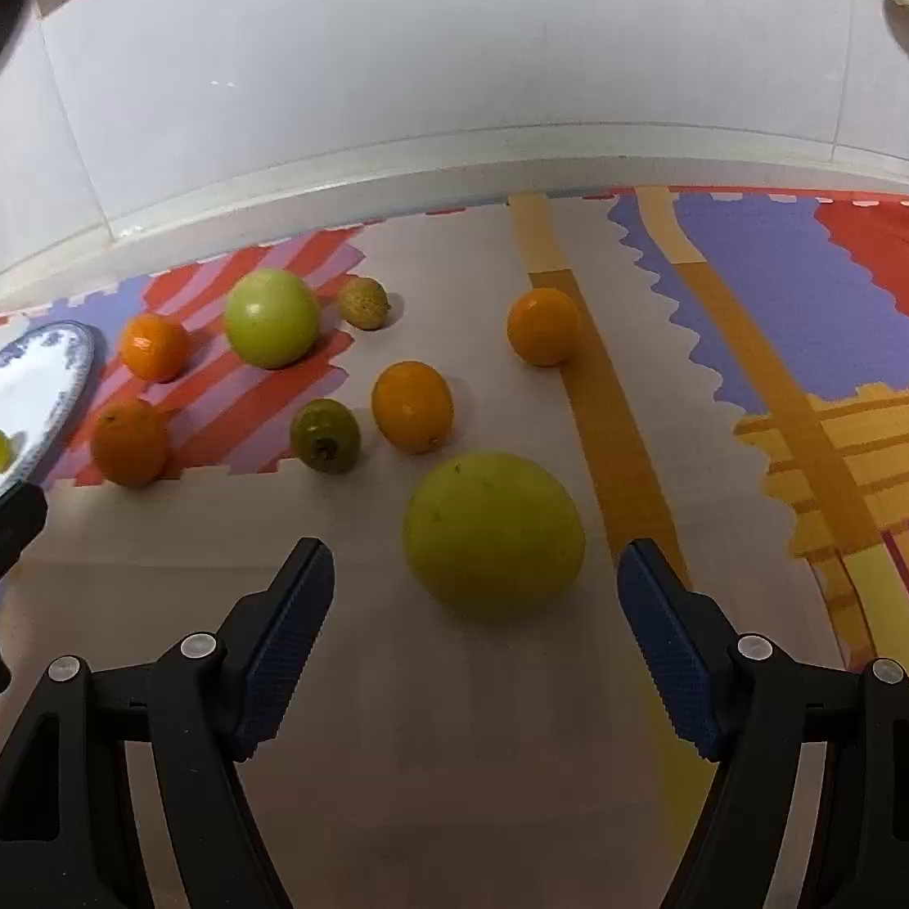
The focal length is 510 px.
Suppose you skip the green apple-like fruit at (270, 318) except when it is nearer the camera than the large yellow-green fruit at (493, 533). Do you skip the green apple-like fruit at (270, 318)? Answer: yes
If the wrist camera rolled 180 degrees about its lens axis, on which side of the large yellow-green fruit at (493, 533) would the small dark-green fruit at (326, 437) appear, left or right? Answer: right
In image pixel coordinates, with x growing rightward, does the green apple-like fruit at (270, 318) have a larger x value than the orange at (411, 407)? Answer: no
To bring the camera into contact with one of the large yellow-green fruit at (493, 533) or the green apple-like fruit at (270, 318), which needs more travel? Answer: the green apple-like fruit
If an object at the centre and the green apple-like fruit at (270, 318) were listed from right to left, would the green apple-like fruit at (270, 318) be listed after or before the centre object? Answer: after
